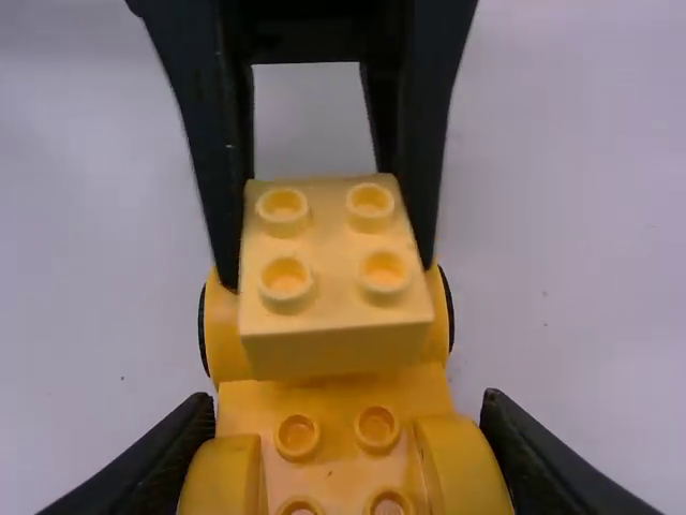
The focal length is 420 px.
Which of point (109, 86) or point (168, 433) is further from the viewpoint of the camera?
point (109, 86)

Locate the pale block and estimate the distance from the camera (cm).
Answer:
[334, 238], 8.1 cm

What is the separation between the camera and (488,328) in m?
0.125

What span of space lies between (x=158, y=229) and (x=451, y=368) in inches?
4.42

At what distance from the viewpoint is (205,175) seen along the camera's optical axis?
7.8 centimetres

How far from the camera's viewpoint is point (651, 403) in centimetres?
11.0

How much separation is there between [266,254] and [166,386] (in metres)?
0.062

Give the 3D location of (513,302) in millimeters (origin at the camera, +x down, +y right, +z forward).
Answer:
(12, 53, 131)

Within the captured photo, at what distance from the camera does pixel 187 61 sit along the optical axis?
0.073 meters

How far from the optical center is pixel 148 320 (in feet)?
0.420

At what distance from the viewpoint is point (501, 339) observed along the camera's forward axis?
4.83 inches

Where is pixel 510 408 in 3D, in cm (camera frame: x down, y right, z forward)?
(2.9, 3.3, 8.2)

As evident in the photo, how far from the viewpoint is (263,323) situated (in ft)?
0.240

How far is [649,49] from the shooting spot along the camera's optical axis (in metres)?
0.239

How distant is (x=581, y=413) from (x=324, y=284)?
0.081m

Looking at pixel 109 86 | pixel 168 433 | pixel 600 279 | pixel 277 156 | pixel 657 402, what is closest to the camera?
pixel 168 433

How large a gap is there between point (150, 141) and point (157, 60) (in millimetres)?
81

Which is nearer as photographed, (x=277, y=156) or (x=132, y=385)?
(x=132, y=385)
